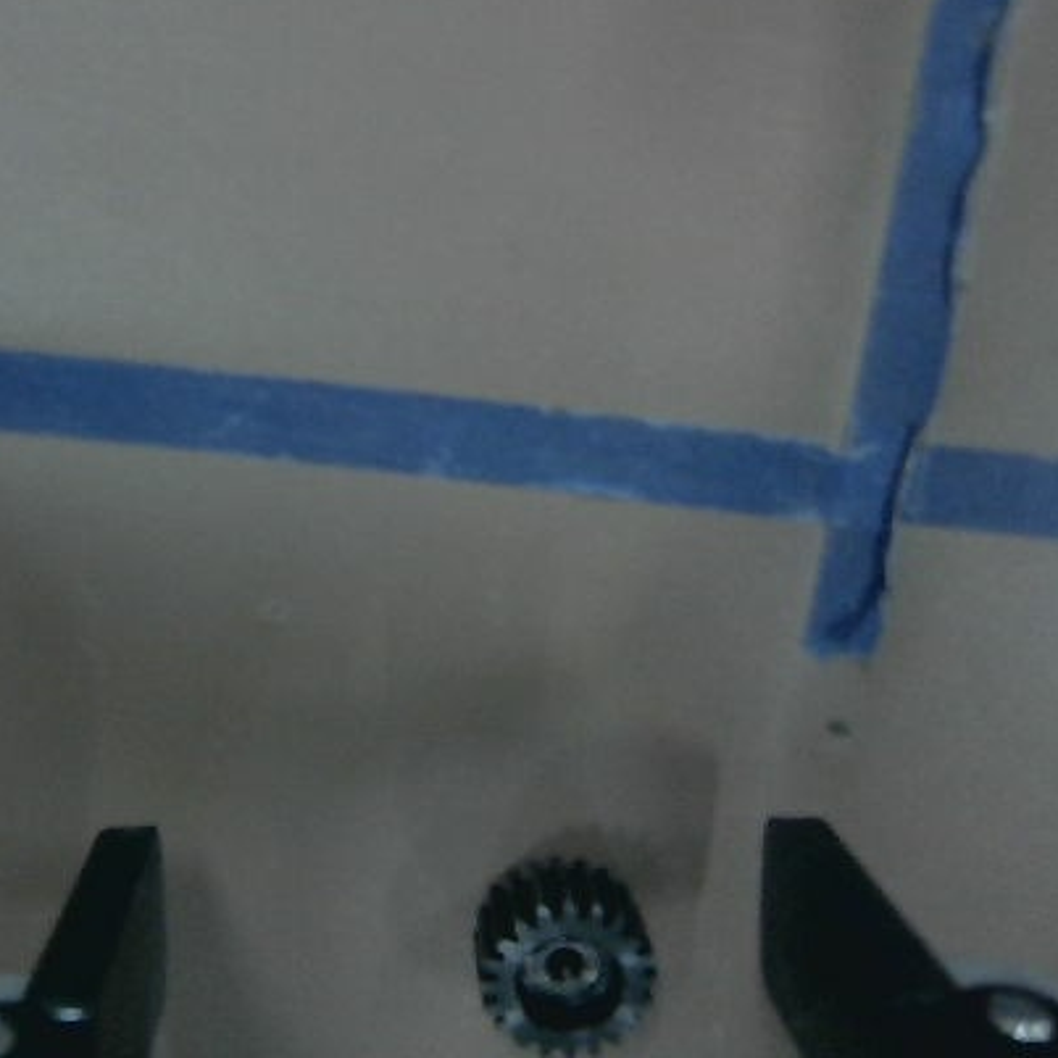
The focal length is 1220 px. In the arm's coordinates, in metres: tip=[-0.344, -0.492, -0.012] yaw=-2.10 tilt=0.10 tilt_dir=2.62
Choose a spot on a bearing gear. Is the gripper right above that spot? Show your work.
Bearing gear: pixel (561, 951)
Spot straight below the gripper: (456, 867)
Error right in the image ≈ 0.013 m
Error up in the image ≈ -0.006 m
Image right, in the arm's axes = (cos(yaw), sin(yaw)) = (cos(-2.10), sin(-2.10)) = (-0.505, -0.863)
Image up, in the arm's axes = (-sin(yaw), cos(yaw)) = (0.863, -0.505)
Move = error right × image right + error up × image up = 0.013 × (-0.505, -0.863) + (-0.006) × (0.863, -0.505) = (-0.012, -0.008) m
New position = tip + move = (-0.344, -0.492) + (-0.012, -0.008) = (-0.356, -0.500) m
Distance to move = √((-0.012)² + (-0.008)²) = 0.014 m
Lined up (within 0.02 m)? 0.014 < 0.02, so yes
